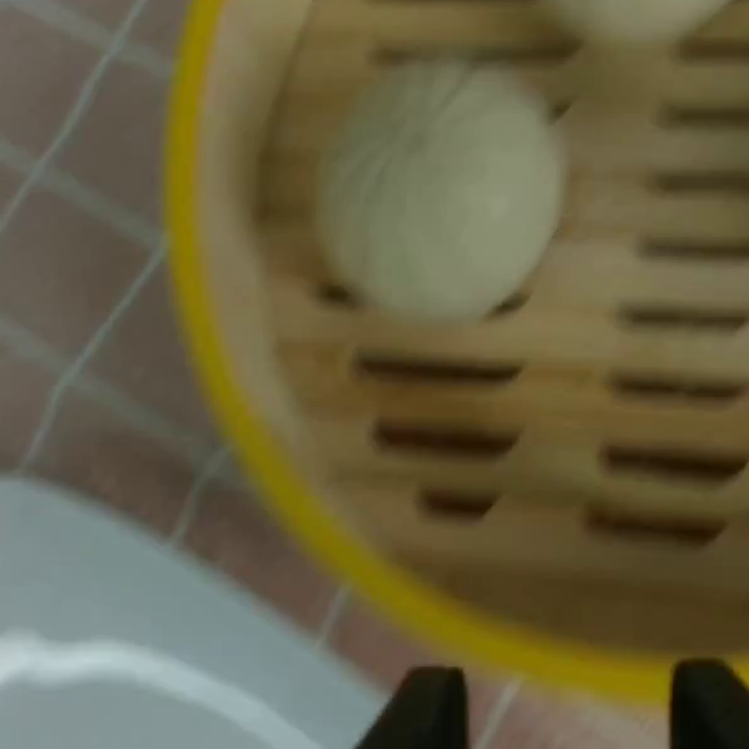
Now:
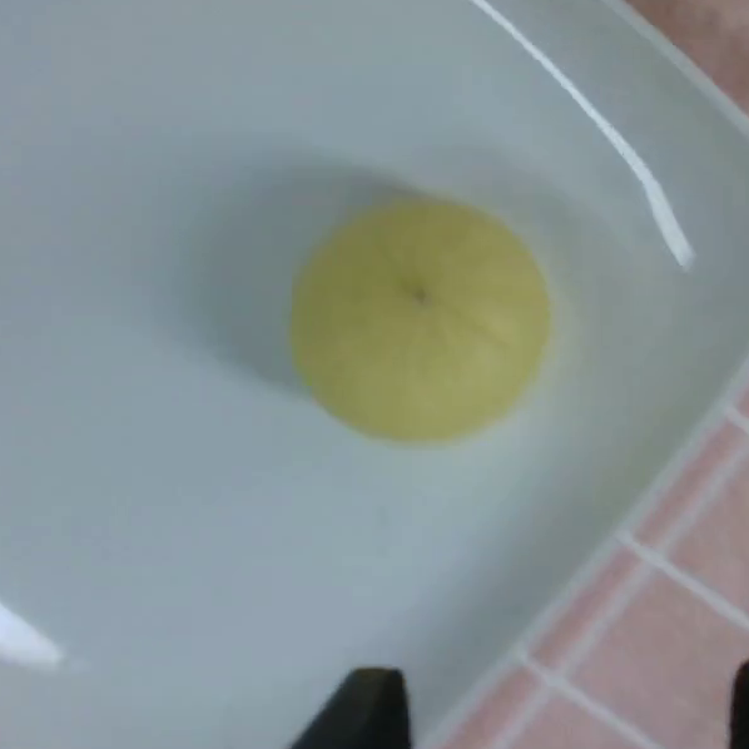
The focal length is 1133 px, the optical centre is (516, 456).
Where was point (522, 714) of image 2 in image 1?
out of view
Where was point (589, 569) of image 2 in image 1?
out of view
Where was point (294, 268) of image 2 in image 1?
out of view
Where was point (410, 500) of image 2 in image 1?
out of view
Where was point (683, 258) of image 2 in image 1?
out of view
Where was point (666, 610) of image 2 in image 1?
out of view
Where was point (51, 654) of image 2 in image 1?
out of view
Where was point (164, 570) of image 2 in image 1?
out of view
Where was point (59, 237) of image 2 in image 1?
out of view
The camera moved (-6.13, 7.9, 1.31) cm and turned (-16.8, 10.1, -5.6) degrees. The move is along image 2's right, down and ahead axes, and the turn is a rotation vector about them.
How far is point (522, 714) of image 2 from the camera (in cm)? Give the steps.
Same point in image 1: out of view, so can't triangulate
Estimated depth ≈ 27.9 cm
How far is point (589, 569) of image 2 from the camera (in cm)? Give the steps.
Same point in image 1: out of view, so can't triangulate
Estimated depth ≈ 25.9 cm
